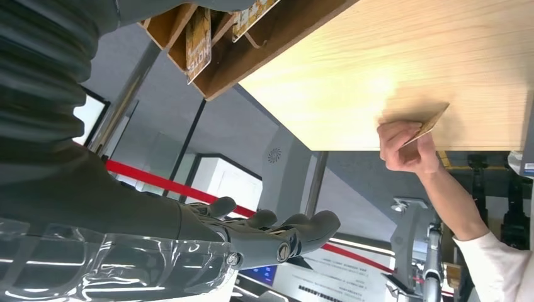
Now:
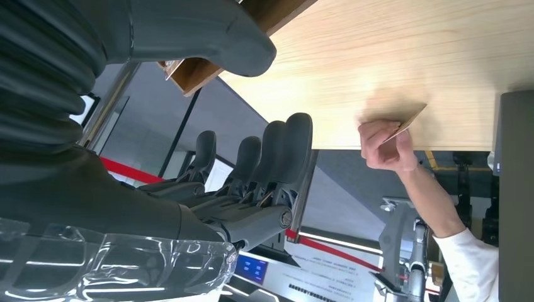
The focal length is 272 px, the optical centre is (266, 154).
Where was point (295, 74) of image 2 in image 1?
[313, 75]
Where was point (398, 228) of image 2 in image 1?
[411, 228]
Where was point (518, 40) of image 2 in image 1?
out of view
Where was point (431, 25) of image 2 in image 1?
[461, 21]
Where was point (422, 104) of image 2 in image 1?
[445, 104]
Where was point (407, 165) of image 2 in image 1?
[428, 167]
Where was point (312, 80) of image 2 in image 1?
[330, 80]
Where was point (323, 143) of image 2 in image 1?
[338, 144]
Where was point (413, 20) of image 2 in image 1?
[442, 16]
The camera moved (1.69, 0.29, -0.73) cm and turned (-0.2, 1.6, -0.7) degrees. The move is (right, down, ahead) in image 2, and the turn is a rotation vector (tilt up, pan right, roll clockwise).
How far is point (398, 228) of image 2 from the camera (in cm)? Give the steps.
Match in image 1: (411, 228)
Lens distortion: small
With the camera's turn undone = (411, 228) rotated by (0.2, -1.6, 0.7) degrees = (400, 228)
Disparity in x = 400 - 398 = 2 px, too small to triangulate
Depth by eye: about 331.7 cm
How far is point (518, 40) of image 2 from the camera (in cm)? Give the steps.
Match in image 1: out of view, so can't triangulate
Depth by eye: about 26.4 cm
